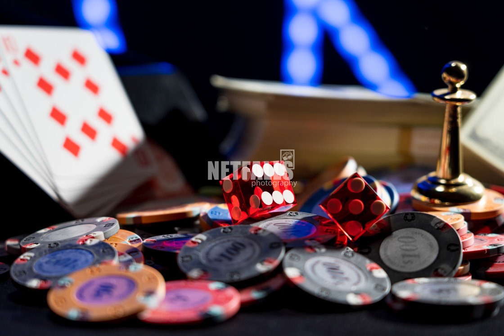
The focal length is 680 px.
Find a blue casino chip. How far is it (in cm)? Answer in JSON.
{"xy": [59, 262], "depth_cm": 26.0}
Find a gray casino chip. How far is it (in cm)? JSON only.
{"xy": [336, 275], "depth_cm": 24.8}
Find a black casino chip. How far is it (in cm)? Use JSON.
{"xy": [413, 246], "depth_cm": 26.3}
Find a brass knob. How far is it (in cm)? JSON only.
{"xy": [450, 147], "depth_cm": 31.8}
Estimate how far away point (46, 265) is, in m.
0.258
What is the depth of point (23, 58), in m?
0.376
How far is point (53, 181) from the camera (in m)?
0.350
